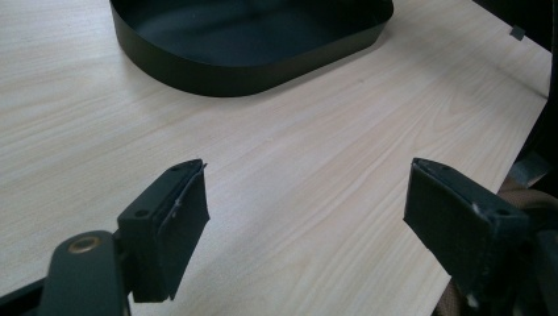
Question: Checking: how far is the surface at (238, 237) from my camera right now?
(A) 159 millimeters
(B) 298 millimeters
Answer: A

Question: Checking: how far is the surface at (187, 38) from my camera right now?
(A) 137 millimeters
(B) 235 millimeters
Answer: B

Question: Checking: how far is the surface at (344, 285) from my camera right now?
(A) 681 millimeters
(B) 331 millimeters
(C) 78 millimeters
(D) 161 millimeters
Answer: D

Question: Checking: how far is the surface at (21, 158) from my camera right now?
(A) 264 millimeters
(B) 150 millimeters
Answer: B

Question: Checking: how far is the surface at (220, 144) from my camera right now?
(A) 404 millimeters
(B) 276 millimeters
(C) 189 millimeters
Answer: C

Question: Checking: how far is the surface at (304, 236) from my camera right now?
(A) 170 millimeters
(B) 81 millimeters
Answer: A

